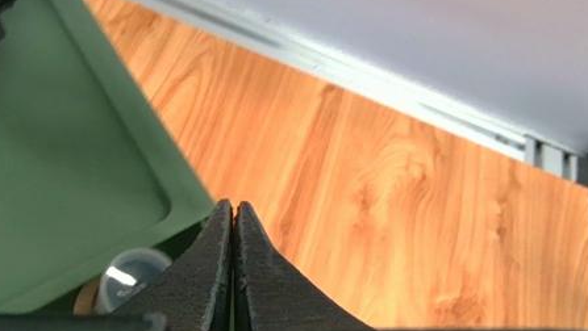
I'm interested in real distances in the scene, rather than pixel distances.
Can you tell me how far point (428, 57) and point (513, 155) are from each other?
12.3cm

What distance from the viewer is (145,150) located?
7.04 inches

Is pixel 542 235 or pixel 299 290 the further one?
pixel 542 235

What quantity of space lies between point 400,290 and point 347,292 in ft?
0.138

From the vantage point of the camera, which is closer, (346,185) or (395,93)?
(346,185)

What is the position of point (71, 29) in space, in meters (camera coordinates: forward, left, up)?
(0.187, 0.077, 0.047)

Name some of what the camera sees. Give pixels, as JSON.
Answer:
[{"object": "clear-capped bottle", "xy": [130, 273]}]

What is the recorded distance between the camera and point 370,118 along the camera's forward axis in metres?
0.502

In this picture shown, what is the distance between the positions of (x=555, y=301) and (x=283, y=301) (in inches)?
17.70

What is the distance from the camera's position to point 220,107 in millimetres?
460

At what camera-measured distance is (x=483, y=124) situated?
565 mm

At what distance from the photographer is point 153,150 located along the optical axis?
179 mm

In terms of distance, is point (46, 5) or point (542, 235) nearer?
point (46, 5)

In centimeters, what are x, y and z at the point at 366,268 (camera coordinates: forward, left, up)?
(43.5, -5.3, -7.7)

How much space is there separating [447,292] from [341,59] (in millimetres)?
234

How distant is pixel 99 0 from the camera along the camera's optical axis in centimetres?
47.3

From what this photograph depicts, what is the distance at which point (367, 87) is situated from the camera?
1.770 feet

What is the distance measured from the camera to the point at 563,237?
0.507 metres
